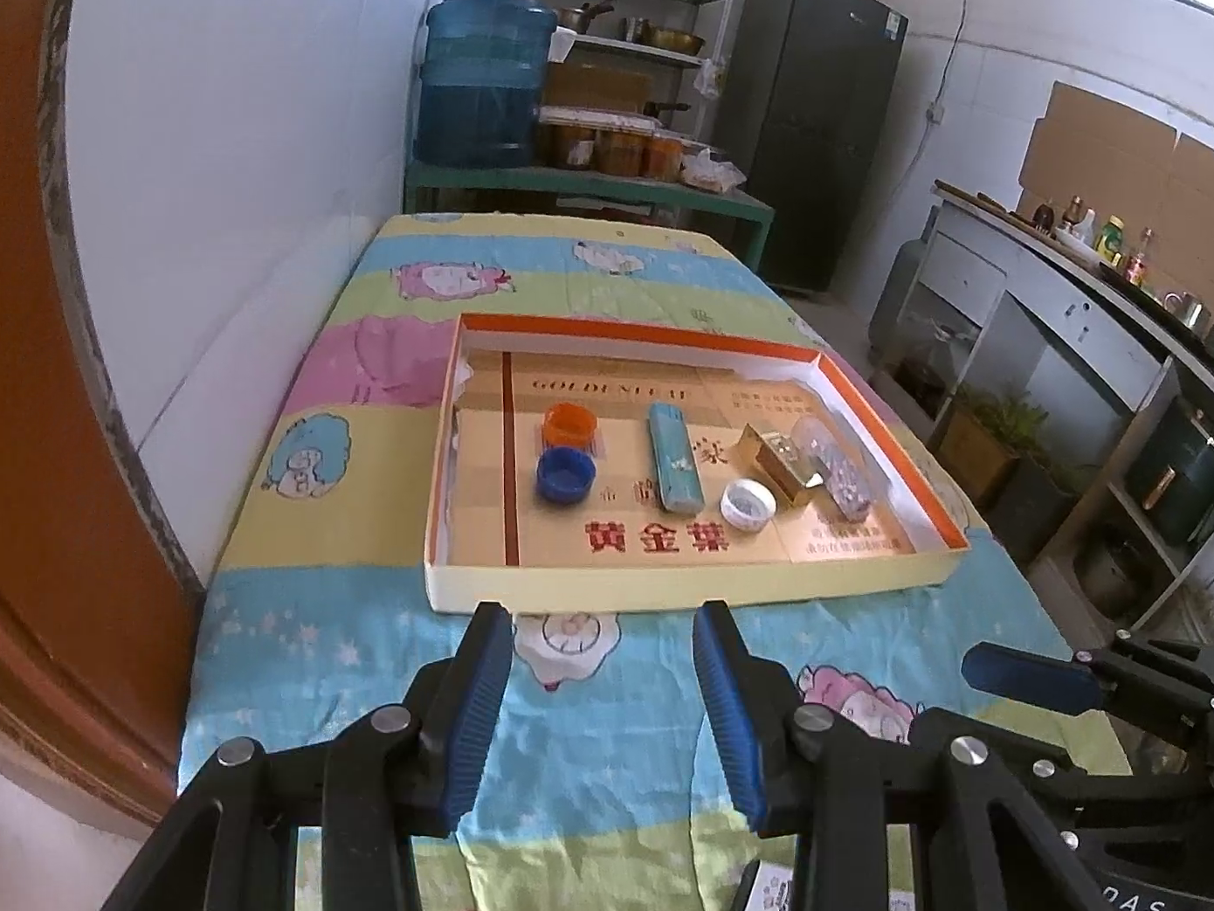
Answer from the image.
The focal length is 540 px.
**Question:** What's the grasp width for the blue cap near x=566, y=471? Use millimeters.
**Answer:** Approximately 30mm

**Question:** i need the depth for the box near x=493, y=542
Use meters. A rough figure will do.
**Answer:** Approximately 0.25m

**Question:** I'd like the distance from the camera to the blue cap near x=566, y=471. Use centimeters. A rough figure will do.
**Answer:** Approximately 29cm

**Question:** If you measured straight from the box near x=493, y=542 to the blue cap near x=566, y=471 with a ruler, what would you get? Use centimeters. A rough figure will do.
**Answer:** Approximately 6cm

